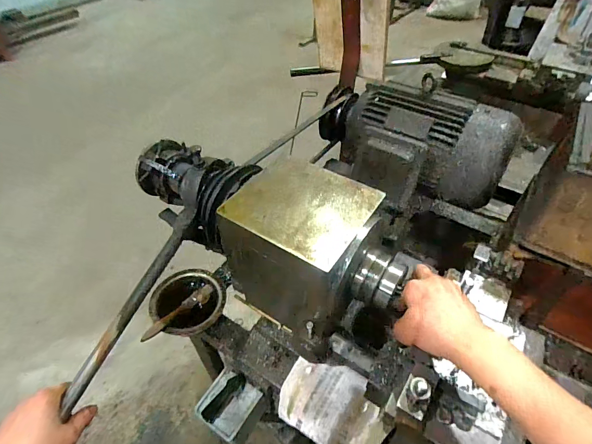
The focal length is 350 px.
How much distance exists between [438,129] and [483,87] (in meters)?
0.697

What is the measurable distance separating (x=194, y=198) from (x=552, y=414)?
49.0 cm

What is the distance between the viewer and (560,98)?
996 millimetres

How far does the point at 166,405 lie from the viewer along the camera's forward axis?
1.250 metres

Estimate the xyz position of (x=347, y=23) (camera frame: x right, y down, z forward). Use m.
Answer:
(0.123, -0.479, 0.844)

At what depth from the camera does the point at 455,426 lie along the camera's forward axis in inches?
14.55

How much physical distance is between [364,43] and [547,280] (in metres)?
0.658

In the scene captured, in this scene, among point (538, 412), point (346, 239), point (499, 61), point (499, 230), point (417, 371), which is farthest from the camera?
point (499, 61)

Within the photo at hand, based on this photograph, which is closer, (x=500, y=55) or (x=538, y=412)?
(x=538, y=412)

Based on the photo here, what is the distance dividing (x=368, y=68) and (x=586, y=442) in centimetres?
86.8

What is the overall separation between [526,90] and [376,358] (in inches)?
40.12

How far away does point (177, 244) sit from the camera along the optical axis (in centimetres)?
52.4

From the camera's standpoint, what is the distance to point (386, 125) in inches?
26.33

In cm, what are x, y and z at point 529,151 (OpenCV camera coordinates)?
(71.7, -21.7, 107.7)

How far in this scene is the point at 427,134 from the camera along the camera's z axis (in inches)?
25.31

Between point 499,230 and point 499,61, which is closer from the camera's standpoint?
point 499,230

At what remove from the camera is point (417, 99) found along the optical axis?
0.675 meters

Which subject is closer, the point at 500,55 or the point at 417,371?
the point at 417,371

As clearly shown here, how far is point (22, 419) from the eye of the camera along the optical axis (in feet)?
1.152

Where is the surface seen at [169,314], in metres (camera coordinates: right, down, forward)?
(-0.225, 0.164, 0.622)

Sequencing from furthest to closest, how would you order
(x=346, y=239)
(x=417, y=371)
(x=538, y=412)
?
(x=346, y=239) → (x=417, y=371) → (x=538, y=412)

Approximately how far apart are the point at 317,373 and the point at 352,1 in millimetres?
784

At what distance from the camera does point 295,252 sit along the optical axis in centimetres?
40.6
